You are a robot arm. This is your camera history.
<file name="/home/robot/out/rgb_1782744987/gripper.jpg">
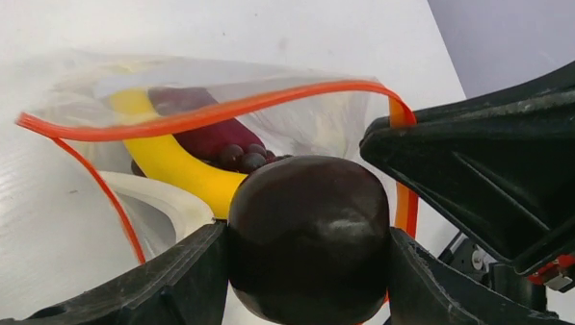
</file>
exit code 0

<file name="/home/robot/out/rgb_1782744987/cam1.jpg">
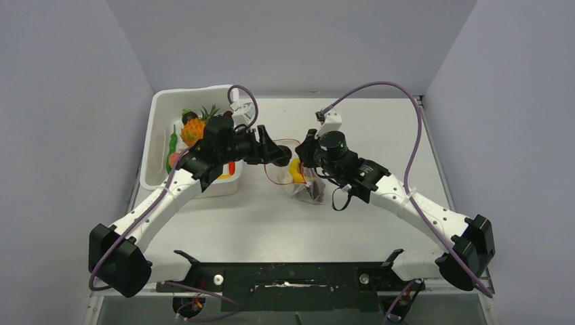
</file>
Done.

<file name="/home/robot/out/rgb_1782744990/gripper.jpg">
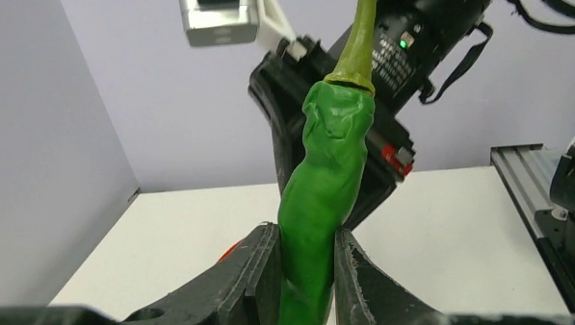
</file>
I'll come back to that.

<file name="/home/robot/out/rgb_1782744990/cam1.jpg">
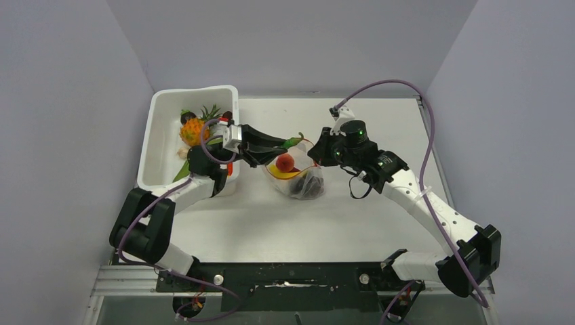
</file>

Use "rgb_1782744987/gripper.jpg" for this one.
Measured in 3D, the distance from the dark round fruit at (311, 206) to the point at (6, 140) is 27.8 cm.
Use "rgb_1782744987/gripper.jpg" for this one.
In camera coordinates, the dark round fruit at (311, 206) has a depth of 12.7 cm.
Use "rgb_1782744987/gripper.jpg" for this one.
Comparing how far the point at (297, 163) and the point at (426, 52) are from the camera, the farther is the point at (426, 52).
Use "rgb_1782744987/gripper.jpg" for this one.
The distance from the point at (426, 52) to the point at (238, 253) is 60.2 cm.
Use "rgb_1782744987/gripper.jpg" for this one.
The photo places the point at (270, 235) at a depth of 12.8 cm.
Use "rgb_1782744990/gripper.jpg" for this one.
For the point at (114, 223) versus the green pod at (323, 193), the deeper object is the point at (114, 223).
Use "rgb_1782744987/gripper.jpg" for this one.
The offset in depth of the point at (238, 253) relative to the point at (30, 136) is -18.7 cm.
